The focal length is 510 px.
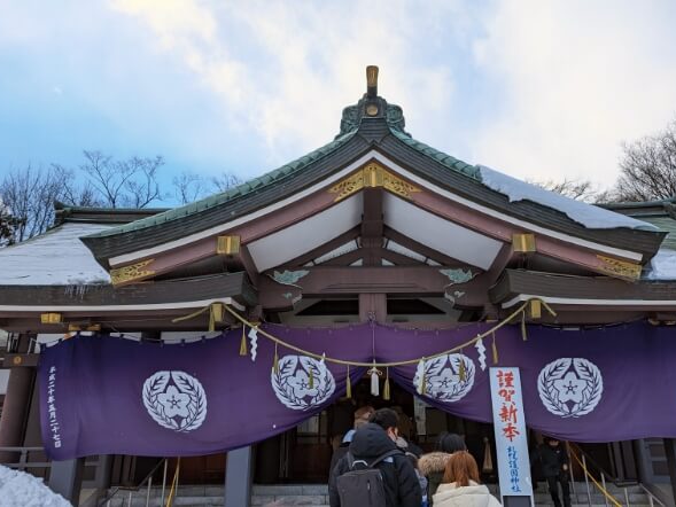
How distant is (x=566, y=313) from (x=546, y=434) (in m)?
1.64

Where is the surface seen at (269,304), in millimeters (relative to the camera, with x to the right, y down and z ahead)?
(-947, 705, 7064)

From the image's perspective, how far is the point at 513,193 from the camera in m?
6.34

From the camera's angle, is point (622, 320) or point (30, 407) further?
point (30, 407)

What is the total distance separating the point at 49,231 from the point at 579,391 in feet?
37.0

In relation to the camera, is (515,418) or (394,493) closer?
(394,493)

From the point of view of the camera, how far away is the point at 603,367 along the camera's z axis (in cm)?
668

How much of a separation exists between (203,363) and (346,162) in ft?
10.8

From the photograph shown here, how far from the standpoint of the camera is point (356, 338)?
674cm

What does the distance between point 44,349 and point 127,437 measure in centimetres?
170

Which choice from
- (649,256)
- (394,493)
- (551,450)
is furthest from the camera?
(551,450)

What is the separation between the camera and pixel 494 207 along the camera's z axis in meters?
6.18

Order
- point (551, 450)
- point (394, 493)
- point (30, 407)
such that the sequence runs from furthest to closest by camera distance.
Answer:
1. point (30, 407)
2. point (551, 450)
3. point (394, 493)

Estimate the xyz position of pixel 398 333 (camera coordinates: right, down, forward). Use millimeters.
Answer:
(817, 1068, 6762)

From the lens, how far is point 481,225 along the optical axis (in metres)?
6.26

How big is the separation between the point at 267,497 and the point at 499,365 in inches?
162

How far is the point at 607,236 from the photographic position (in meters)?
6.03

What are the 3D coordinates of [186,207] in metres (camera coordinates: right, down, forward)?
(-1.94, -0.60, 6.62)

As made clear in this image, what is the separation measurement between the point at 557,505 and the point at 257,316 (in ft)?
16.9

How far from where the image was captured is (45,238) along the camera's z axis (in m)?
10.7

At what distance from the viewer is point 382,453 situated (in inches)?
137

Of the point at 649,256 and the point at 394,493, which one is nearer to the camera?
the point at 394,493

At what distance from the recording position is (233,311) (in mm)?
6503
